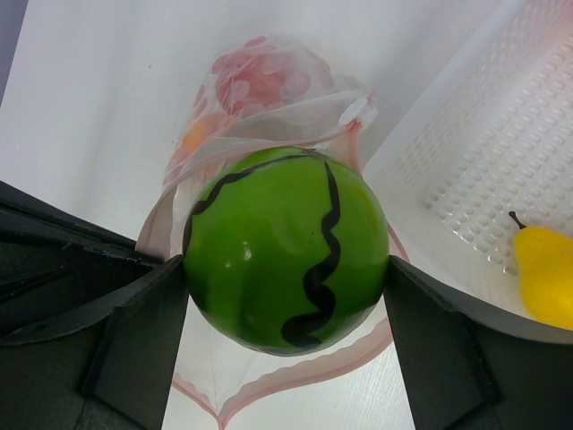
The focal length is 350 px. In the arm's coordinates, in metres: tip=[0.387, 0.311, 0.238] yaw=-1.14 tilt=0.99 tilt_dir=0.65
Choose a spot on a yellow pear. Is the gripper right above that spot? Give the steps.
Yellow pear: at (541, 279)
Where the gripper would land: (285, 264)
Offset right in the image ≈ 0.143 m
Offset up in the image ≈ -0.016 m
Image right, in the arm's axes = (cos(yaw), sin(yaw)) = (cos(-1.14), sin(-1.14)) = (0.418, -0.909)
Image up, in the arm's axes = (-sin(yaw), cos(yaw)) = (0.909, 0.418)
Move = offset right · image right + offset up · image up = 0.143 · (0.418, -0.909) + (-0.016) · (0.909, 0.418) = (0.045, -0.137) m
New position = tip + move = (0.387, 0.311) + (0.045, -0.137) = (0.432, 0.174) m
Distance to move = √(0.045² + (-0.137)²) = 0.144 m
Lined up (within 0.02 m)? 0.144 ≥ 0.02, so no
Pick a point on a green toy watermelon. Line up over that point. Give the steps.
Green toy watermelon: at (286, 251)
Where the gripper would land: (285, 264)
Offset right in the image ≈ 0.014 m
Offset up in the image ≈ 0.006 m
Image right, in the arm's axes = (cos(yaw), sin(yaw)) = (cos(-1.14), sin(-1.14)) = (0.418, -0.909)
Image up, in the arm's axes = (-sin(yaw), cos(yaw)) = (0.909, 0.418)
Move = offset right · image right + offset up · image up = 0.014 · (0.418, -0.909) + 0.006 · (0.909, 0.418) = (0.011, -0.010) m
New position = tip + move = (0.387, 0.311) + (0.011, -0.010) = (0.398, 0.301) m
Distance to move = √(0.011² + (-0.010)²) = 0.015 m
Lined up already (within 0.02 m)? 0.015 < 0.02, so yes
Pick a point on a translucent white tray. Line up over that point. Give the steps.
Translucent white tray: at (483, 134)
Where the gripper would land: (285, 264)
Offset right in the image ≈ 0.122 m
Offset up in the image ≈ 0.112 m
Image right, in the arm's axes = (cos(yaw), sin(yaw)) = (cos(-1.14), sin(-1.14)) = (0.418, -0.909)
Image up, in the arm's axes = (-sin(yaw), cos(yaw)) = (0.909, 0.418)
Move = offset right · image right + offset up · image up = 0.122 · (0.418, -0.909) + 0.112 · (0.909, 0.418) = (0.153, -0.064) m
New position = tip + move = (0.387, 0.311) + (0.153, -0.064) = (0.540, 0.247) m
Distance to move = √(0.153² + (-0.064)²) = 0.166 m
Lined up already (within 0.02 m)? 0.166 ≥ 0.02, so no
